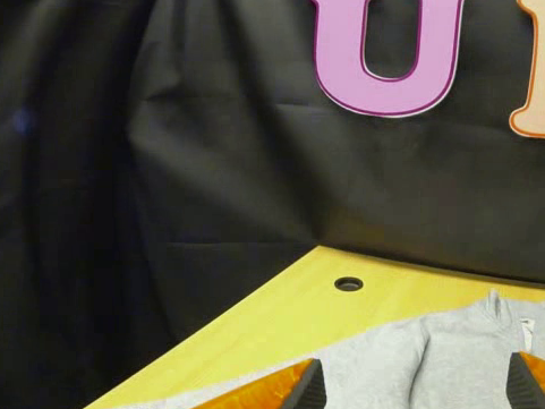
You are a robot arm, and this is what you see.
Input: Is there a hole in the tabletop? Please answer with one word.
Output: Yes
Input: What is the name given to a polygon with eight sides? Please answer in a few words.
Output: An octagon
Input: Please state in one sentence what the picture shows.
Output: The picture shows a light grey garment lying on a yellow table before a black cloth backdrop with colourful letter cutouts, with orange-tipped gripper fingers at the lower edge.
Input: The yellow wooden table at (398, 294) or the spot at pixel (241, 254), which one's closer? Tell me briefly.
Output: Going with the yellow wooden table at (398, 294).
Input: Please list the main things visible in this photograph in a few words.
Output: Table, grey garment, dark cloth, letter cutouts, gripper fingers
